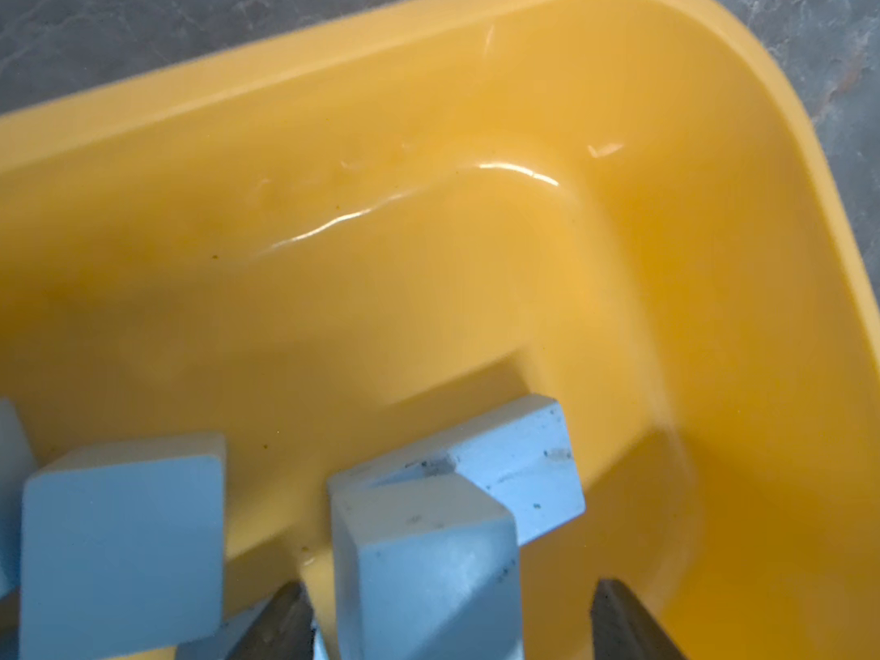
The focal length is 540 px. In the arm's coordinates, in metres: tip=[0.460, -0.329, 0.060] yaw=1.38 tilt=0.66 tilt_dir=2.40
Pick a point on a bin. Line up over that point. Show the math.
Bin: at (772, 217)
Spot straight below the gripper: (451, 592)
Gap right in the picture: about 0.073 m
Gap up in the picture: about 0.067 m
Picture right, in the arm's axes = (cos(yaw), sin(yaw)) = (cos(1.38), sin(1.38)) = (0.190, 0.982)
Picture up, in the arm's axes = (-sin(yaw), cos(yaw)) = (-0.982, 0.190)
Move = gap right * picture right + gap up * picture up = 0.073 * (0.190, 0.982) + 0.067 * (-0.982, 0.190) = (-0.052, 0.084) m
Target = tip + move = (0.460, -0.329) + (-0.052, 0.084) = (0.408, -0.245) m
Length of the move = sqrt((-0.052)^2 + 0.084^2) = 0.099 m
Lined up already (within 0.02 m)? 0.099 >= 0.02, so no
